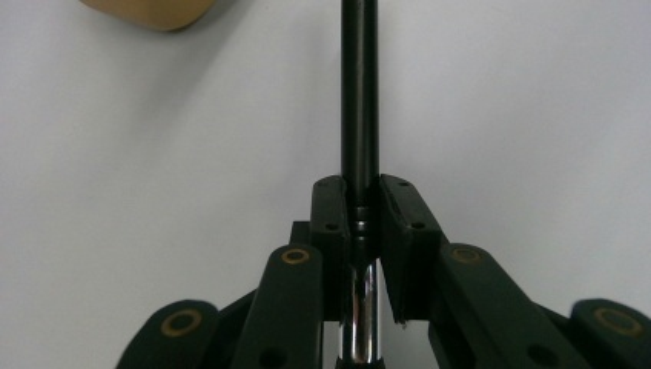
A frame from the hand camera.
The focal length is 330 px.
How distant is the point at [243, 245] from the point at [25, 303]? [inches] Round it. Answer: Approximately 4 inches
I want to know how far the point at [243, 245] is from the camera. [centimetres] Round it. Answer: Approximately 13 centimetres
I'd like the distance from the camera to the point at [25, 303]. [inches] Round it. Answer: Approximately 5 inches
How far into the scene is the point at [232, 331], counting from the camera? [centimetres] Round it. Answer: Approximately 6 centimetres
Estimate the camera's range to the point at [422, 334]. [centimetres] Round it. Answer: Approximately 11 centimetres
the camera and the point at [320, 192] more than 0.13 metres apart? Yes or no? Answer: No
